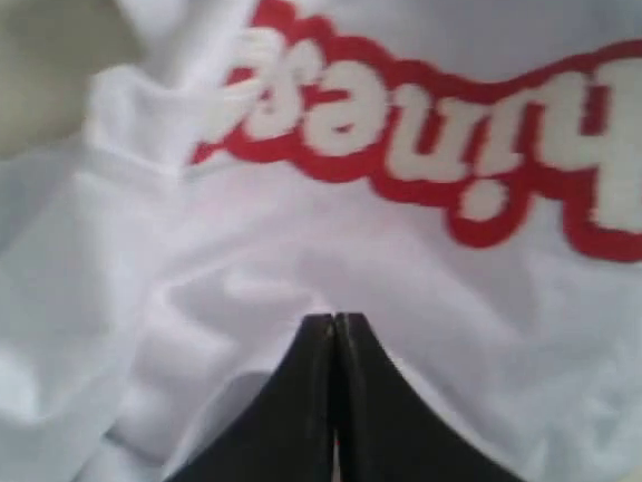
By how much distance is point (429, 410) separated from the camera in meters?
0.081

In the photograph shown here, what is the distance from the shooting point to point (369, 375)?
90 mm

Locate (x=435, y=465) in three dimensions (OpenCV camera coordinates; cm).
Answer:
(1.3, 2.6, 6.6)

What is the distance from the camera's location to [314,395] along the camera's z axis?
0.085 m

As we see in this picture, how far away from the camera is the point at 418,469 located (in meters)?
0.065

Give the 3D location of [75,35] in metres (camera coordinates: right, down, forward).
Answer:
(-0.105, -0.088, 0.233)

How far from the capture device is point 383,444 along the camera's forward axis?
7.1 centimetres

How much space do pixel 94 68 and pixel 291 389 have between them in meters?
0.200

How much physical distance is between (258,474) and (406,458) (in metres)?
0.018

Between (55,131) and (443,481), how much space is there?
0.732ft

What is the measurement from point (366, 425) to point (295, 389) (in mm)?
14

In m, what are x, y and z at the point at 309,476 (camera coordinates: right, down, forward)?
(-0.001, 0.026, 0.064)

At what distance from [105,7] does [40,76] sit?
0.133 feet

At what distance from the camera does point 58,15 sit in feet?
0.762

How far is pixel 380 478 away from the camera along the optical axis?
63 mm

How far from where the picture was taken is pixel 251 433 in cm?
7.5

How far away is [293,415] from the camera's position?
0.079m
